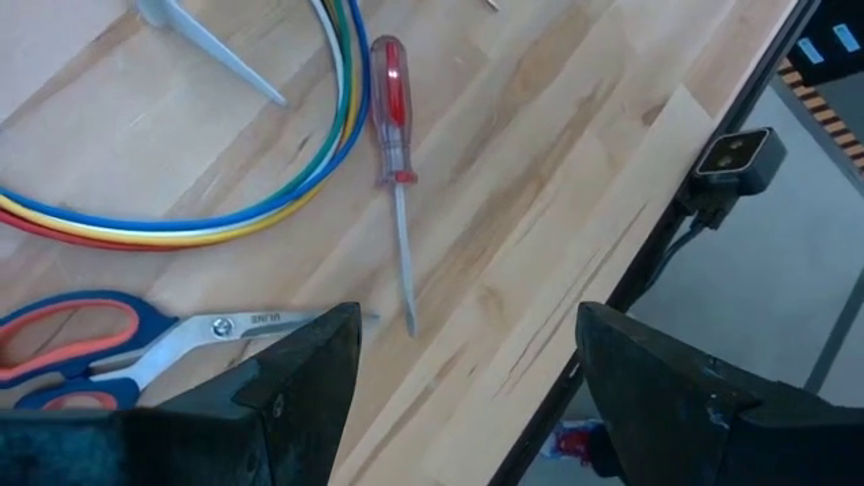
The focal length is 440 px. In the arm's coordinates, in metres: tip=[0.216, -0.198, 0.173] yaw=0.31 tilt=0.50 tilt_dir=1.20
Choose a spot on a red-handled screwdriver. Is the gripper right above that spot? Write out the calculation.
Red-handled screwdriver: pixel (392, 135)
Going straight down, the gripper lands at: (359, 286)
Error right in the picture ≈ 0.016 m
Error up in the picture ≈ 0.093 m
Picture right, in the arm's axes = (cos(yaw), sin(yaw)) = (cos(0.31), sin(0.31)) = (0.952, 0.305)
Picture up, in the arm's axes = (-sin(yaw), cos(yaw)) = (-0.305, 0.952)
Move = error right · picture right + error up · picture up = 0.016 · (0.952, 0.305) + 0.093 · (-0.305, 0.952) = (-0.013, 0.093) m
Target = tip + move = (0.216, -0.198) + (-0.013, 0.093) = (0.203, -0.105) m
Length of the move = √((-0.013)² + 0.093²) = 0.094 m
Lined up (within 0.02 m)? 0.094 ≥ 0.02, so no
